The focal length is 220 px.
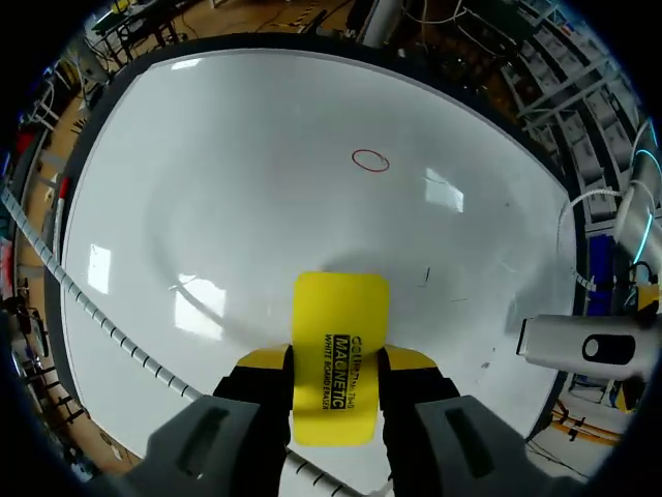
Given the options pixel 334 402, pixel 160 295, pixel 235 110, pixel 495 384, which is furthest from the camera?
pixel 495 384

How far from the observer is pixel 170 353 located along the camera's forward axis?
0.441 ft

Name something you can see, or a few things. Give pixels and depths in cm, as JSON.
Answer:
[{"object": "eraser", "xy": [339, 352], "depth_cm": 9.7}, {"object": "red circle", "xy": [370, 159], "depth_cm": 17.9}]

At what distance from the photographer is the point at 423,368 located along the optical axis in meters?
0.078

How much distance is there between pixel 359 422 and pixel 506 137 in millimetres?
392

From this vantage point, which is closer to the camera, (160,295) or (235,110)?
(160,295)

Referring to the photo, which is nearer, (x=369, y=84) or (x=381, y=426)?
(x=381, y=426)

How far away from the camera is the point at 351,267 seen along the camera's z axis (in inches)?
6.58

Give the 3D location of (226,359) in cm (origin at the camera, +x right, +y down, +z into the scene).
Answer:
(-8.9, 8.5, 14.4)

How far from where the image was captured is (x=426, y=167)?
0.618 feet

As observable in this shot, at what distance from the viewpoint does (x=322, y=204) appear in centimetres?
16.8

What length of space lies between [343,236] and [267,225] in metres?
0.060

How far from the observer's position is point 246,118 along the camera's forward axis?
0.539ft

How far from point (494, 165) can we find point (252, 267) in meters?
0.299

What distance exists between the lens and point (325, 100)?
179mm

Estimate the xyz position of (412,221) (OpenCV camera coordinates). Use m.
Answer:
(0.065, -0.028, 0.180)

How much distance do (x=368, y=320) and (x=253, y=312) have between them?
0.094 meters

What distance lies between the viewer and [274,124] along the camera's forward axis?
0.168m
